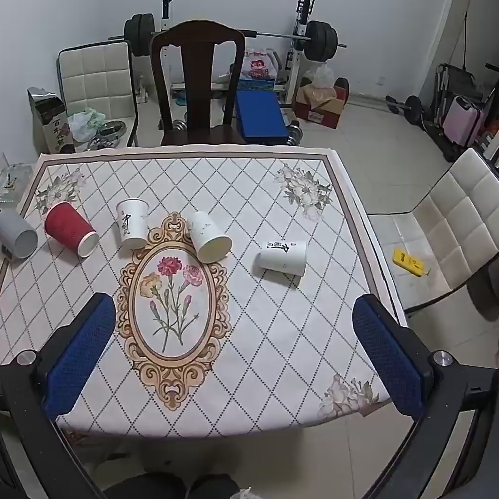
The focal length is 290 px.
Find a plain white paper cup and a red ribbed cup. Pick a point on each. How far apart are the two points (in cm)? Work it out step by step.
Plain white paper cup: at (213, 245), depth ≈ 54.6 cm
Red ribbed cup: at (67, 225), depth ≈ 52.4 cm
Difference in the image plane ≈ 30.5 cm
Depth difference = 54.6 - 52.4 = 2.2 cm
Distance = √(difference in the image plane² + depth difference²) = √(30.5² + 2.2²) = 30.6 cm
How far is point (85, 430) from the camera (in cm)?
34.7
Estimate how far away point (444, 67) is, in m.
2.07
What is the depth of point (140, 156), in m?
0.77
